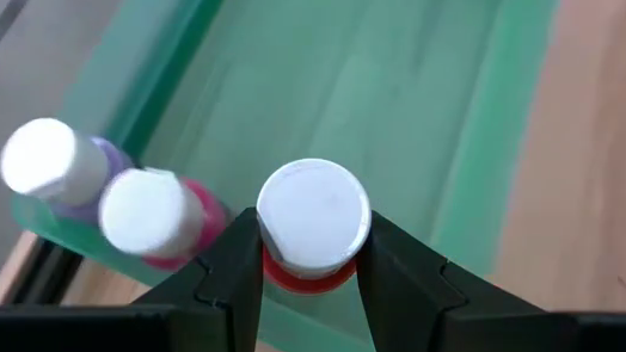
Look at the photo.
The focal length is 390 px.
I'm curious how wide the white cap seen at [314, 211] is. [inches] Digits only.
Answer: 1.0
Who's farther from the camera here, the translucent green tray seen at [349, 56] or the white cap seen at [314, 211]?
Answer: translucent green tray
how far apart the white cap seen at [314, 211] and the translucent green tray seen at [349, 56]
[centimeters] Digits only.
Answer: 16.7
